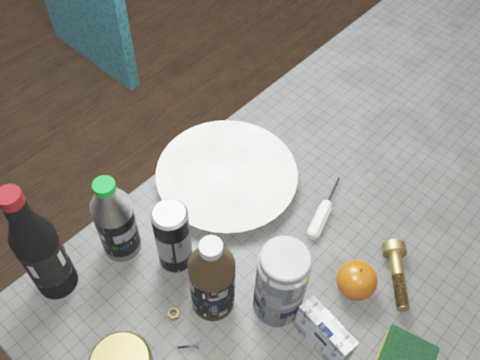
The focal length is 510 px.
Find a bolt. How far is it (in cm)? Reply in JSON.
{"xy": [397, 271], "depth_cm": 77.5}
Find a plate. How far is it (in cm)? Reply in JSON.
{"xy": [228, 175], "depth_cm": 90.9}
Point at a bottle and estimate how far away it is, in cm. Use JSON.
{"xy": [37, 246], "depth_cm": 65.3}
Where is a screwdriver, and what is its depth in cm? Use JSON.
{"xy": [320, 217], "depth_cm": 84.2}
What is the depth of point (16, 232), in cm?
63.4
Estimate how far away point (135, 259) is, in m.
0.808
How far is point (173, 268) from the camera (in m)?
0.779
